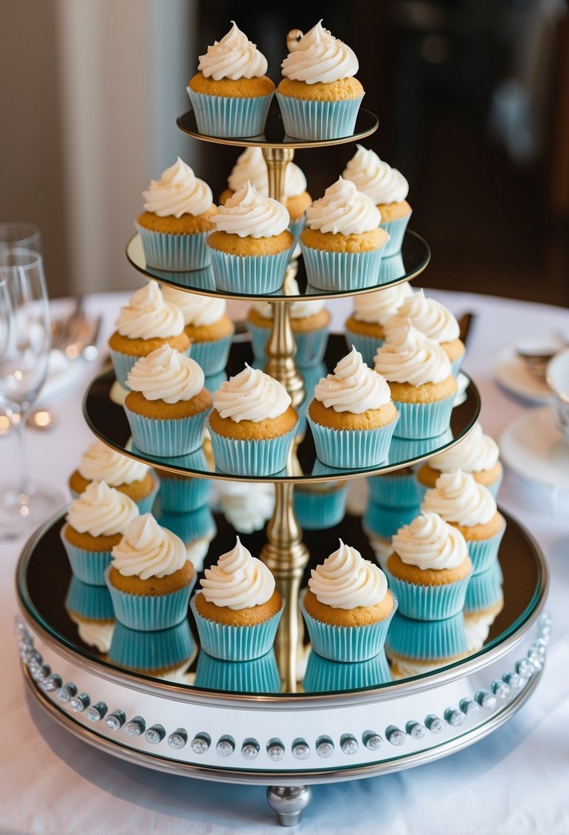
- length of the mirrored tray @ (x=304, y=451): 283 millimetres.
- the cupcake @ (x=352, y=416) - width: 65 millimetres.
- the white frosting swirl @ (x=348, y=580) breadth: 54 millimetres.
